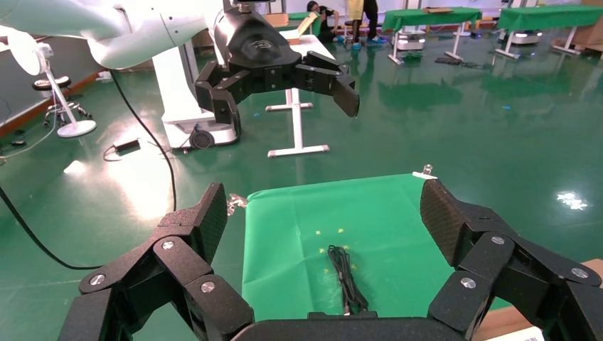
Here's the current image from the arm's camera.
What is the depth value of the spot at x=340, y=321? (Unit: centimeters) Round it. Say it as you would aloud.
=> Seven centimetres
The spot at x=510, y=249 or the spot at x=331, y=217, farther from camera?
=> The spot at x=331, y=217
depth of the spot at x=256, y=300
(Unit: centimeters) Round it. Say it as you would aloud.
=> Sixty-two centimetres
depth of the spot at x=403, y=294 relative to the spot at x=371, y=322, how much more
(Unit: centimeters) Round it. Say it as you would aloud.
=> Fifty-six centimetres
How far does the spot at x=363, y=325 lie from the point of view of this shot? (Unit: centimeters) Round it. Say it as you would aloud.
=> Seven centimetres
